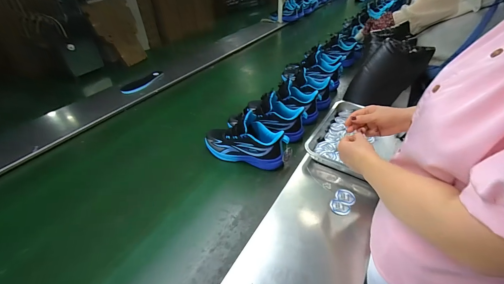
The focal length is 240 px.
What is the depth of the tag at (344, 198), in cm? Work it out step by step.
Edge pixels: (335, 192), (355, 202)
Physical size across the view ≈ 5.7 cm
Apparent size = √((355 - 335)² + (202 - 192)²) = 22 px
Distance = focal length · physical size / apparent size = 240 · 5.7 / 22 = 62.2 cm
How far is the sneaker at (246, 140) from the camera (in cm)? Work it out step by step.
Edge pixels: (207, 132), (285, 150)
Physical size across the view ≈ 24.6 cm
Apparent size = √((285 - 207)² + (150 - 132)²) = 80 px
Distance = focal length · physical size / apparent size = 240 · 24.6 / 80 = 73.8 cm
